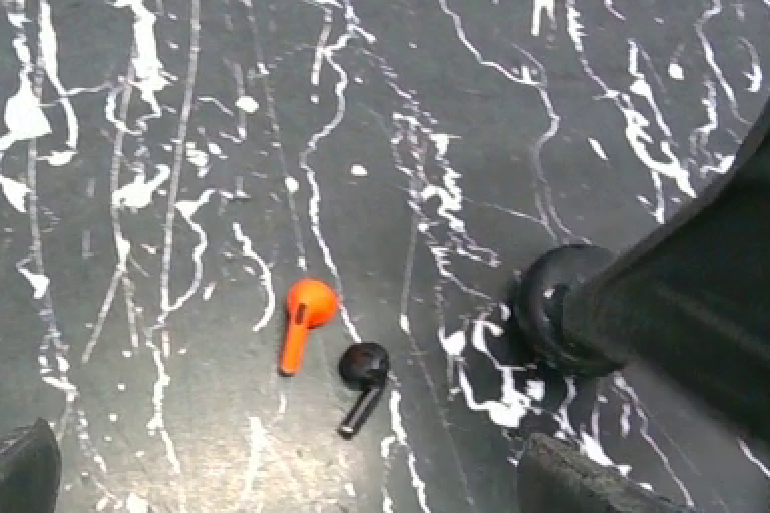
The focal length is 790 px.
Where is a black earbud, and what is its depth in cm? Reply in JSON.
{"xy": [367, 363], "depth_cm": 26.5}
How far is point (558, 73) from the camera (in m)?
0.325
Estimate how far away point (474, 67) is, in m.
0.318
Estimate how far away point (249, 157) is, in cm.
29.0
